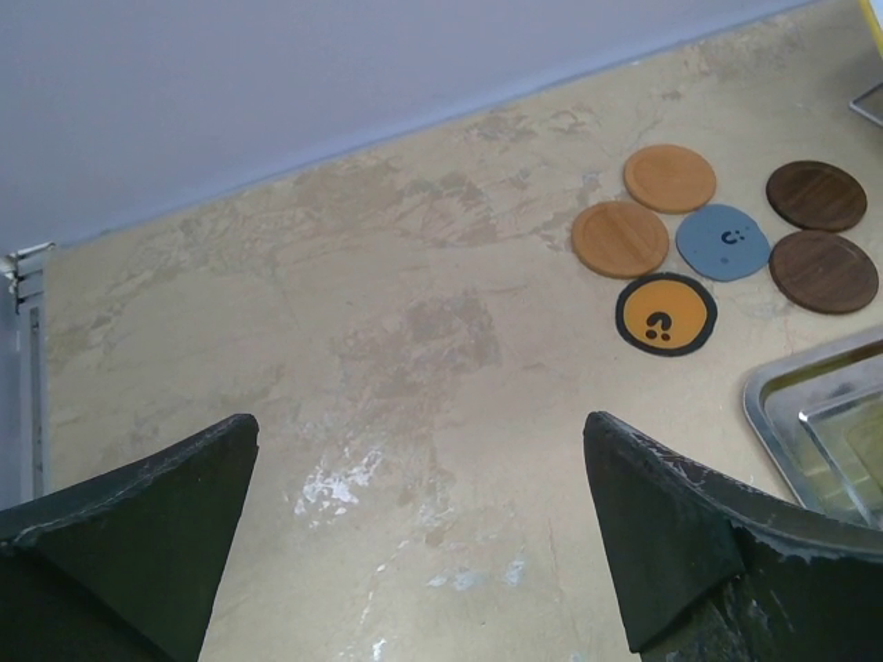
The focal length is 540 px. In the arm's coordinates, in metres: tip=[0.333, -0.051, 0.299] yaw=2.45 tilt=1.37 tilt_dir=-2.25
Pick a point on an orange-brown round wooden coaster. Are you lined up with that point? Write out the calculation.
Orange-brown round wooden coaster: at (621, 240)
Going straight down, the gripper lands at: (467, 568)
Gap right in the image: about 0.155 m
Gap up in the image: about 0.283 m
Image right, in the arm's axes = (cos(yaw), sin(yaw)) = (cos(2.45), sin(2.45)) = (-0.770, 0.638)
Image up, in the arm's axes = (-sin(yaw), cos(yaw)) = (-0.638, -0.770)
Move = gap right * image right + gap up * image up = 0.155 * (-0.770, 0.638) + 0.283 * (-0.638, -0.770) = (-0.300, -0.119) m
Target = tip + move = (0.333, -0.051) + (-0.300, -0.119) = (0.033, -0.170) m
Length of the move = sqrt((-0.300)^2 + (-0.119)^2) = 0.323 m
Lined up (within 0.02 m)? 0.323 >= 0.02, so no
